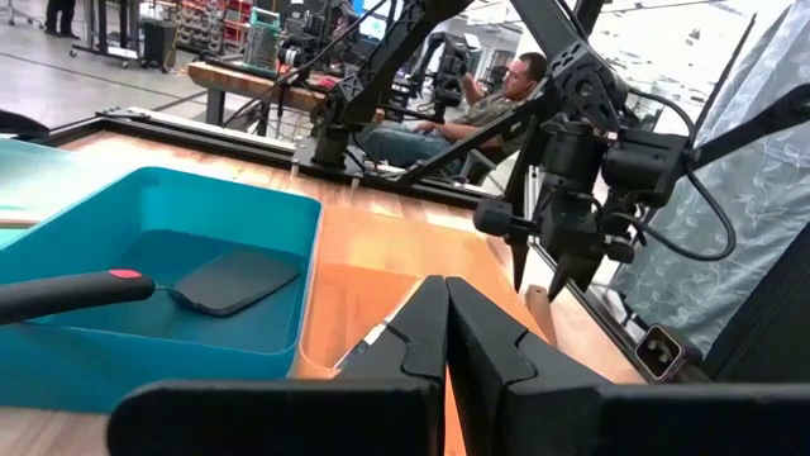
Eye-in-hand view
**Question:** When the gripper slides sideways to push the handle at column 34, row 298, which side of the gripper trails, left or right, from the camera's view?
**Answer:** Right.

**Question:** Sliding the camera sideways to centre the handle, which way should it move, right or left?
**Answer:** Left.

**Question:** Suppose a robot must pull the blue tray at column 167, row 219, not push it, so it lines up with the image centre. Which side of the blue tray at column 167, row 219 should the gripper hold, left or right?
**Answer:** Right.

